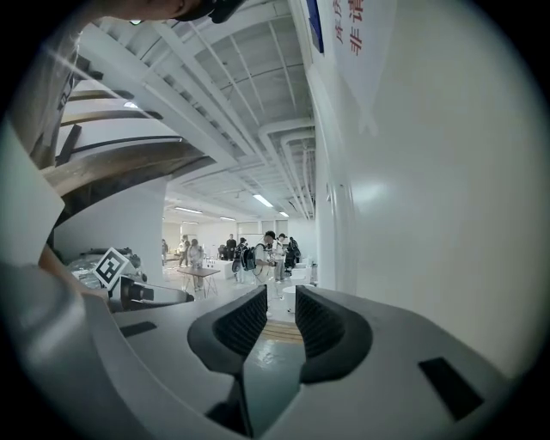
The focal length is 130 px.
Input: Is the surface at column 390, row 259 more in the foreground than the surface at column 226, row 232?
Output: Yep
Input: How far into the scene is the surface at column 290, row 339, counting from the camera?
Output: 54.9 in
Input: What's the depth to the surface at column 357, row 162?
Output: 8.0 in
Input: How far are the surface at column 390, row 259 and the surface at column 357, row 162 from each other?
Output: 6.9 in
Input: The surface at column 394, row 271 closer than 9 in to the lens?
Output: Yep
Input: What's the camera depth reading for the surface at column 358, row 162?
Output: 7.8 in
